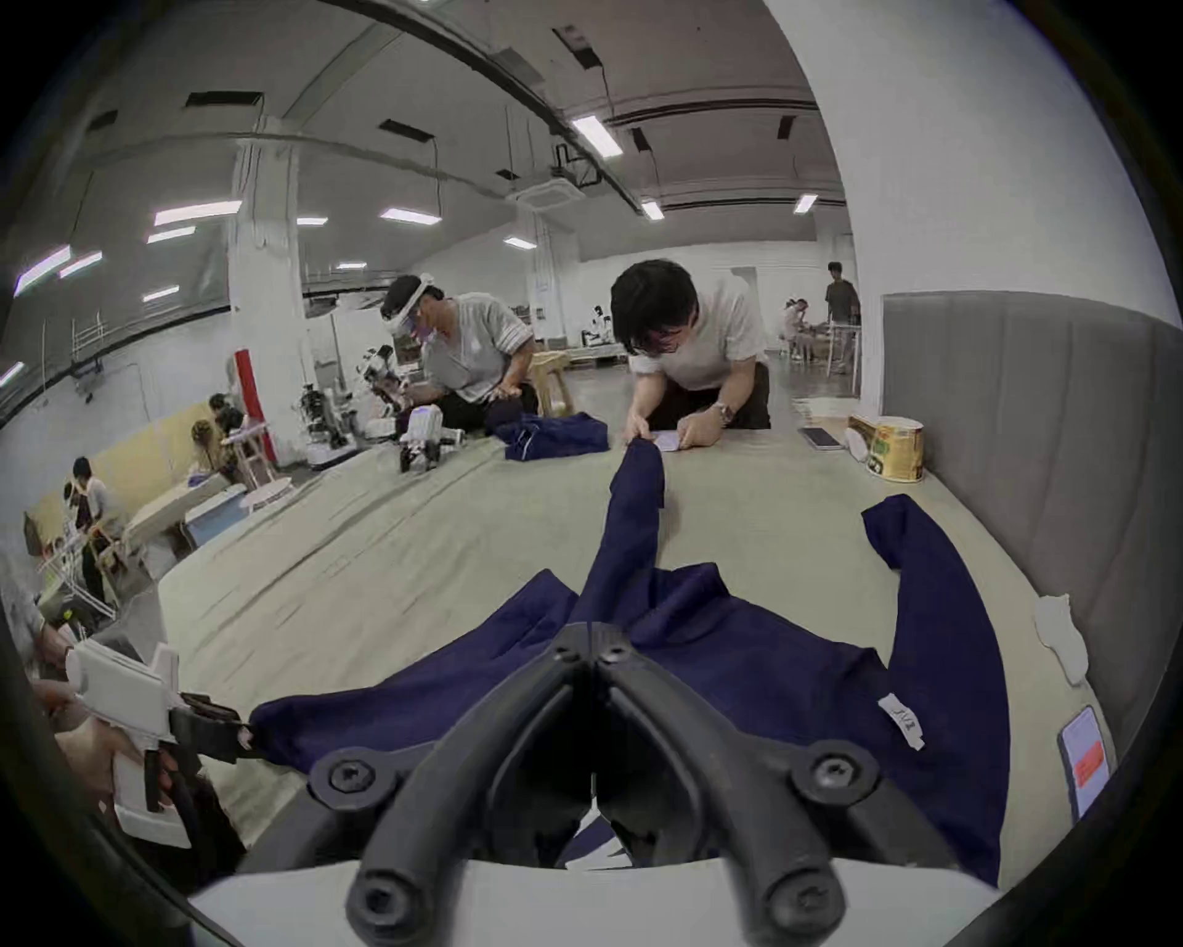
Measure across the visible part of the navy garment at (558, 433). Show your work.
True size: about 27.9 cm
Edge pixels: (502, 440), (606, 428)
Size in the image = sqrt((606 - 502)^2 + (440 - 428)^2) = 105 px
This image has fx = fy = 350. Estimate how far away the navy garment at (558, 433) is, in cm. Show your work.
Distance = focal length * true size / size in the image = 350 * 27.9 / 105 = 93.0 cm
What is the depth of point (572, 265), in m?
8.458
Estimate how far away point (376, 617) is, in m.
0.391
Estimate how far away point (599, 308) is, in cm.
873.9
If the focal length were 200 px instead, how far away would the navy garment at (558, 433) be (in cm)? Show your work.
Distance = focal length * true size / size in the image = 200 * 27.9 / 105 = 53.1 cm
